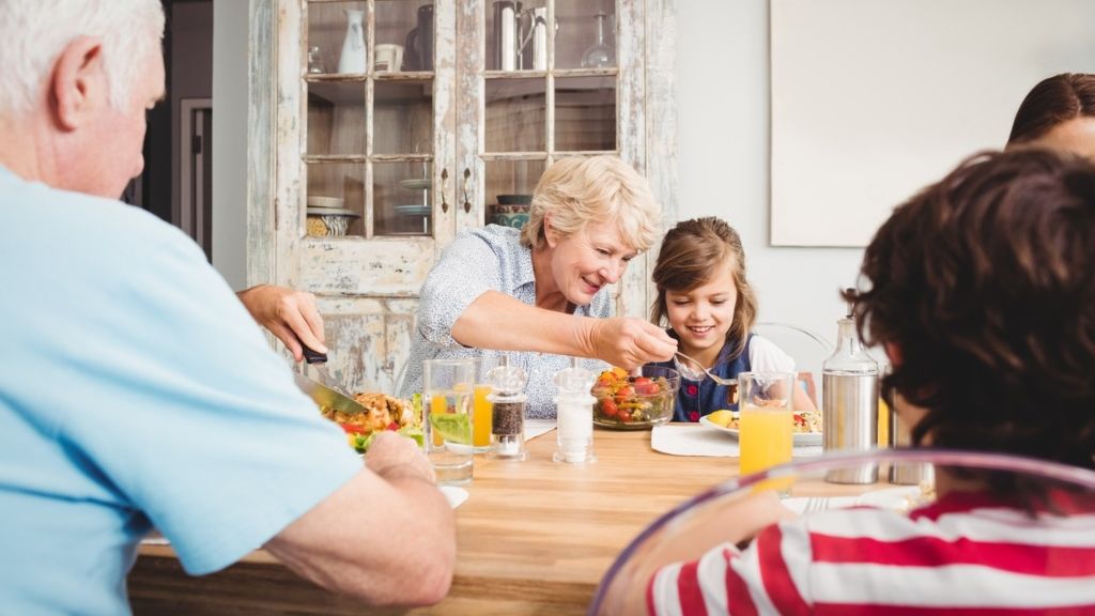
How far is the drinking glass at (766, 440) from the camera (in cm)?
126.9
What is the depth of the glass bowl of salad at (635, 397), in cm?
173.3
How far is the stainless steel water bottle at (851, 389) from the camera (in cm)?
128.1
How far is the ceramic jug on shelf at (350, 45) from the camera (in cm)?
335.0
